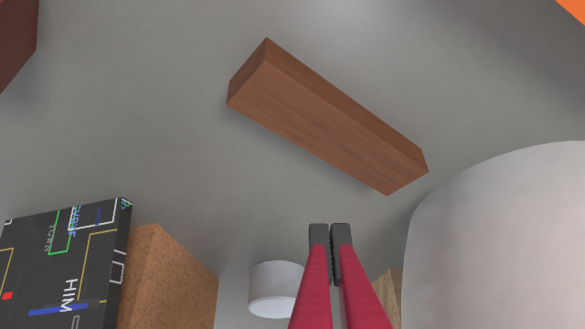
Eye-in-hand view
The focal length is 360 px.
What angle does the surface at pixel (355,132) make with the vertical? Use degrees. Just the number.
90

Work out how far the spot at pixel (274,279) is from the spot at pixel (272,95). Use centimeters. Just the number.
17.7

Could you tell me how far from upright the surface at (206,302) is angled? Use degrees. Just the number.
0

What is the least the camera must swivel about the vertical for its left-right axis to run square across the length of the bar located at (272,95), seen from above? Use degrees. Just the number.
49

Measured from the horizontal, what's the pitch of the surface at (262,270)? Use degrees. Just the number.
90

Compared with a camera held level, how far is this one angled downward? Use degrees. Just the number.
41

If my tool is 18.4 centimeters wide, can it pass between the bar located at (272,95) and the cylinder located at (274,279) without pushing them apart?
No.

